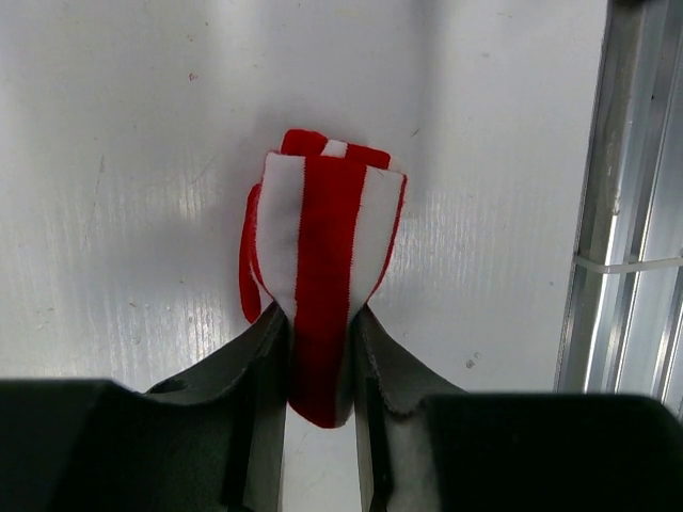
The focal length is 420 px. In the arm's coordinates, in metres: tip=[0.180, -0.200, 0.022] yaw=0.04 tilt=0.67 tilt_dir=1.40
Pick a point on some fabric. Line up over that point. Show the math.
Fabric: pixel (323, 208)
Spot straight below the gripper: (323, 308)
Offset right in the picture ~ -0.003 m
Offset up in the picture ~ 0.039 m
Picture right, in the arm's axes = (cos(yaw), sin(yaw)) = (cos(0.04), sin(0.04)) = (0.999, 0.040)
Picture up, in the arm's axes = (-sin(yaw), cos(yaw)) = (-0.040, 0.999)
Move = offset right * picture right + offset up * picture up = -0.003 * (0.999, 0.040) + 0.039 * (-0.040, 0.999) = (-0.005, 0.039) m
Target = tip + move = (0.180, -0.200) + (-0.005, 0.039) = (0.175, -0.161) m
Distance to move = sqrt((-0.005)**2 + 0.039**2) = 0.039 m
Lined up before moving (within 0.02 m)? 0.039 >= 0.02, so no
